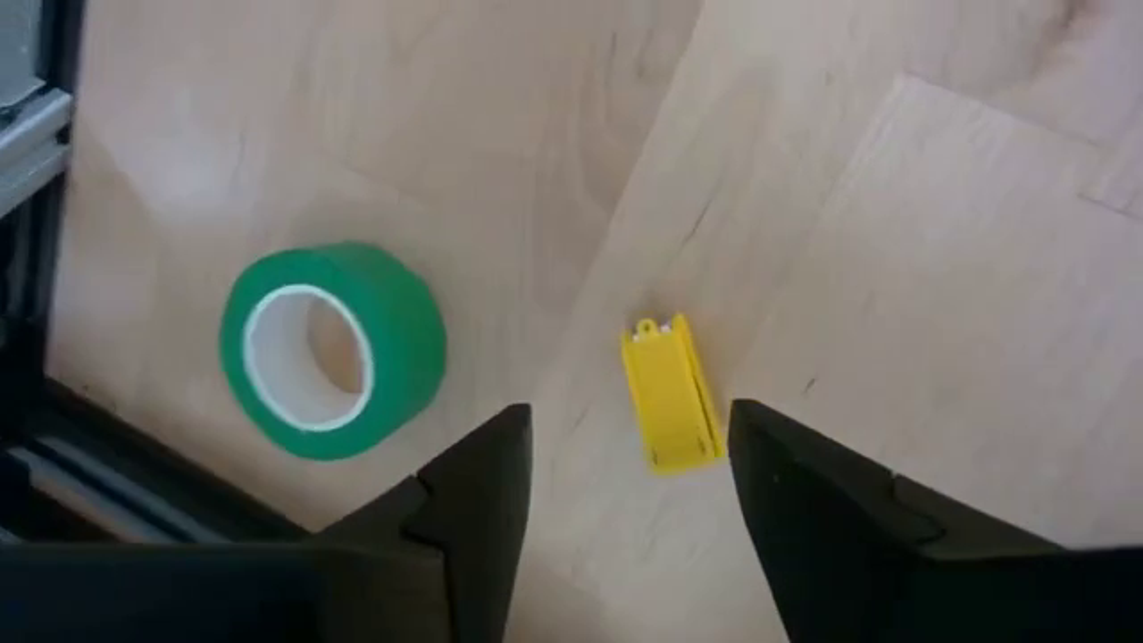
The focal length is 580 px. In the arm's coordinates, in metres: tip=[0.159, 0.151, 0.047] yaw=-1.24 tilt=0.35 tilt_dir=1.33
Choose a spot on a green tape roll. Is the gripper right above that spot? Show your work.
Green tape roll: at (331, 350)
Going straight down, the gripper lands at: (659, 371)
Offset right in the picture ≈ -0.108 m
Offset up in the picture ≈ -0.004 m
Picture right, in the arm's axes = (cos(yaw), sin(yaw)) = (cos(-1.24), sin(-1.24)) = (0.325, -0.946)
Picture up, in the arm's axes = (-sin(yaw), cos(yaw)) = (0.946, 0.325)
Move = offset right × picture right + offset up × picture up = -0.108 × (0.325, -0.946) + (-0.004) × (0.946, 0.325) = (-0.039, 0.101) m
Target = tip + move = (0.159, 0.151) + (-0.039, 0.101) = (0.120, 0.252) m
Distance to move = √((-0.039)² + 0.101²) = 0.108 m
Lined up (within 0.02 m)? 0.108 ≥ 0.02, so no
